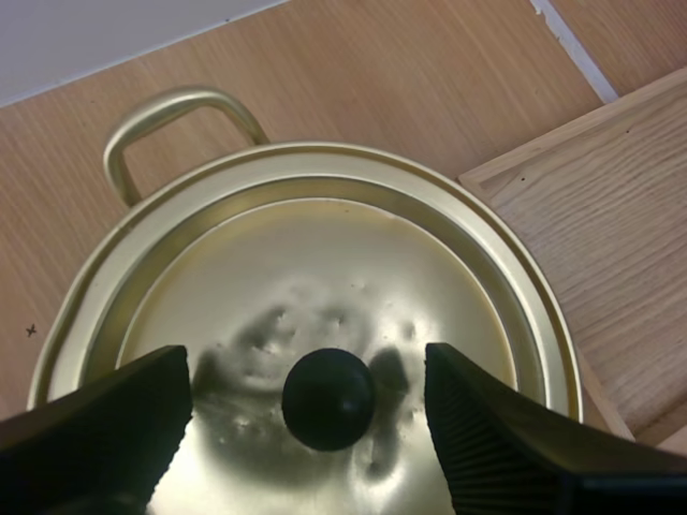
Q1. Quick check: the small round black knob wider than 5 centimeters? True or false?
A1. false

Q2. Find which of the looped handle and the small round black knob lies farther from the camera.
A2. looped handle

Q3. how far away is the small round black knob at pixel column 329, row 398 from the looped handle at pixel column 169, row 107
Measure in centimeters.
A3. 10.0

